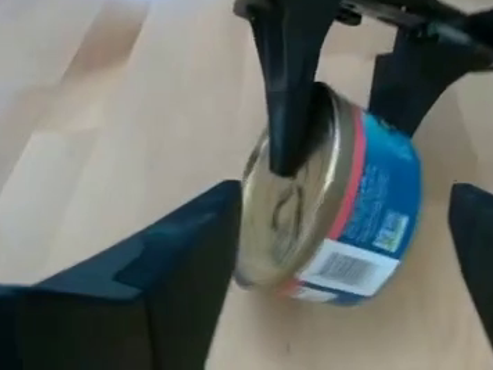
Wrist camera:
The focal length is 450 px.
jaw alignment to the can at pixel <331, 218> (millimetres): 2 to the left and 24 down
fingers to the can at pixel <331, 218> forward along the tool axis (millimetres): 32
